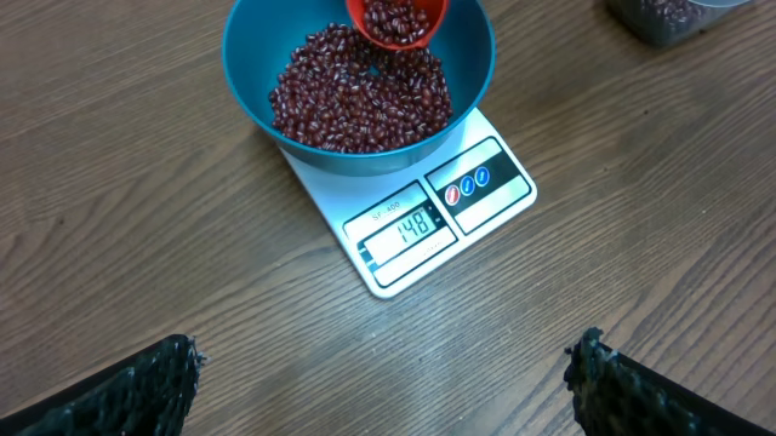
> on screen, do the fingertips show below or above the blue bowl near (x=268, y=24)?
The fingertips appear below the blue bowl near (x=268, y=24) in the frame.
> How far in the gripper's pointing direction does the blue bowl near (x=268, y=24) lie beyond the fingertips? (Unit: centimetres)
23.2 centimetres in the pointing direction.
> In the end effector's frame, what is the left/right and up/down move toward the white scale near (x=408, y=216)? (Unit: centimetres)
It's 1.4 centimetres to the right and 5.4 centimetres down.
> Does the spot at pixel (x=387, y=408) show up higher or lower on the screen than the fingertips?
The spot at pixel (x=387, y=408) is lower in the photo.
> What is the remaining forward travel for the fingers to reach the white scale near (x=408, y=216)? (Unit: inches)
7.6 inches more.
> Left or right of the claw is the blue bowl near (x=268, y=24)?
Going by the photo, left.
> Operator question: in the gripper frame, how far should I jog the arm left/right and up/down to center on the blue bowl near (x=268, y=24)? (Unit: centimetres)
To line the gripper up with the blue bowl near (x=268, y=24) in its own frame, it should move 8.4 centimetres to the left and 7.4 centimetres up.
